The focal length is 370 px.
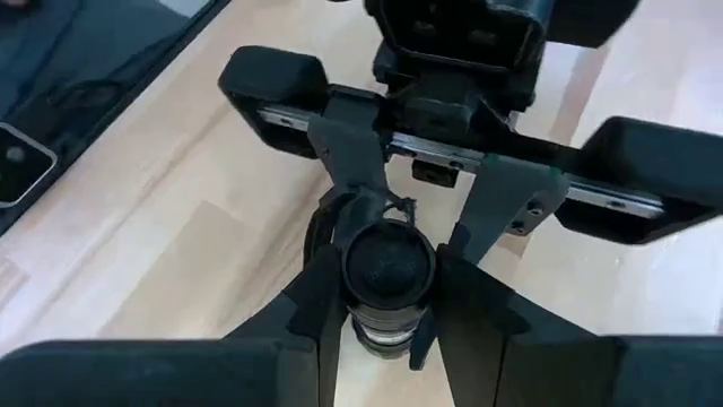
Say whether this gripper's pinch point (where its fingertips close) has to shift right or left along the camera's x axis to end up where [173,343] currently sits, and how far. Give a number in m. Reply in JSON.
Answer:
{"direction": "left", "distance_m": 0.029}

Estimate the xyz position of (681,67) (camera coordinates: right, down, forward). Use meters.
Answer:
(0.205, -0.088, 0.233)

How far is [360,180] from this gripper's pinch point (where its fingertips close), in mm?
45

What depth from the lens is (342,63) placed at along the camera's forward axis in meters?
0.251

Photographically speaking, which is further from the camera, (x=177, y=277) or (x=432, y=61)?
(x=177, y=277)

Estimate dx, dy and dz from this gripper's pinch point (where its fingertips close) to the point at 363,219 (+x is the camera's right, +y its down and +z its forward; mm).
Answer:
(-10, -13, 29)

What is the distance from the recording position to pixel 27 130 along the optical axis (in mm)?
239

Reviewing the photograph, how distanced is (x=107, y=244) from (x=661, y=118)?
0.330 m

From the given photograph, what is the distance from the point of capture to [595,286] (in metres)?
0.175

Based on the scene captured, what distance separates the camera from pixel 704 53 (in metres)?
0.236

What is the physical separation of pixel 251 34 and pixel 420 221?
0.620ft

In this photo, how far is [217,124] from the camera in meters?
0.234

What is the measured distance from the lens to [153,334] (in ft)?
0.597

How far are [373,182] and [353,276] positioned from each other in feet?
0.191

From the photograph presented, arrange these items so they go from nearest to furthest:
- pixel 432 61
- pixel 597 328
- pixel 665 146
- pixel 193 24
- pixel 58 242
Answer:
pixel 665 146
pixel 432 61
pixel 597 328
pixel 58 242
pixel 193 24

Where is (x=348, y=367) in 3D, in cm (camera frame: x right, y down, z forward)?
(-0.6, 7.6, 17.0)

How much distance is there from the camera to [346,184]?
5.75 inches

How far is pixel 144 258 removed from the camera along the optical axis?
199mm

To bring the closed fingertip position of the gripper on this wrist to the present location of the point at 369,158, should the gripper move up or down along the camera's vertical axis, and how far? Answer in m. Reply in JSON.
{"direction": "up", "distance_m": 0.035}

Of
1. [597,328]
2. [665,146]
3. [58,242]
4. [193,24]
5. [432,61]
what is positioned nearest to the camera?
[665,146]

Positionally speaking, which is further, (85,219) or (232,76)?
(85,219)

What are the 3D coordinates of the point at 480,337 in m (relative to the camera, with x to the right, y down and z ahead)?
(0.022, 0.025, 0.068)

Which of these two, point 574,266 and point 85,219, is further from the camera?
point 85,219

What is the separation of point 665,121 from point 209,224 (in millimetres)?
273

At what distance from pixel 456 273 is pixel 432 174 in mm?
62

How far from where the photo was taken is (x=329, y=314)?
6.8 centimetres

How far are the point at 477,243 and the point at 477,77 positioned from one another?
0.192 feet
